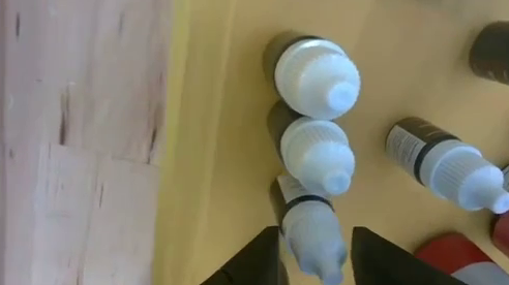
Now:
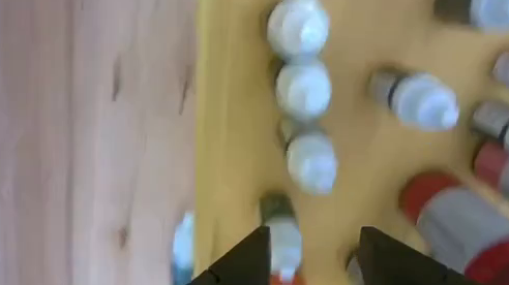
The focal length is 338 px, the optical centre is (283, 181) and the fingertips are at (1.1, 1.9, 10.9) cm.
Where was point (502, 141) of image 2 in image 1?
out of view
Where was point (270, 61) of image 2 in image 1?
[273, 106]
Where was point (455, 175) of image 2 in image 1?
[473, 240]
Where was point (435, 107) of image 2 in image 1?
[484, 189]
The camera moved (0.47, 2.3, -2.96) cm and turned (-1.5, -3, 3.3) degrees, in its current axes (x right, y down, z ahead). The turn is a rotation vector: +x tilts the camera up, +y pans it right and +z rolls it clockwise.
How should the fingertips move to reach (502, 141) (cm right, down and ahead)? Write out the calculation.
Match in image 1: out of view, so can't triangulate
Estimated depth: about 16.4 cm
Right of the camera: about 10.8 cm
Down from the camera: about -2.0 cm
Offset = (right, down, depth) - fingertips = (10.8, -2.0, 16.4) - (1.1, 1.9, 10.9) = (9.7, -3.9, 5.5) cm
Between the fingers? no
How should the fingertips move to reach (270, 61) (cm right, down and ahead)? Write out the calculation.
Match in image 1: (273, 106)
Lens distortion: small
Corrected for the turn = (273, 106) rotated by (1.5, 3, -3.3) degrees = (286, 97)
Disparity in y = 97 - 61 = 36 px
Pixels from centre = 97 - 181 = -84 px
Depth = (focal length * move down - pixels from centre * move ahead) / disparity = (338 * 2.3 - (-84) * (-2.96)) / 36 = (777.4 - 248.64) / 36 = 528.76 / 36 = 14.7 cm
Right of the camera = (x - centre x) * depth / focal length = (270 - 283) * 14.7 / 338 = -0.6 cm
Down from the camera = (y - centre y) * depth / focal length = (61 - 181) * 14.7 / 338 = -5.2 cm
Offset = (right, down, depth) - fingertips = (-0.6, -5.2, 14.7) - (1.1, 1.9, 10.9) = (-1.7, -7.1, 3.8) cm
Between the fingers? no
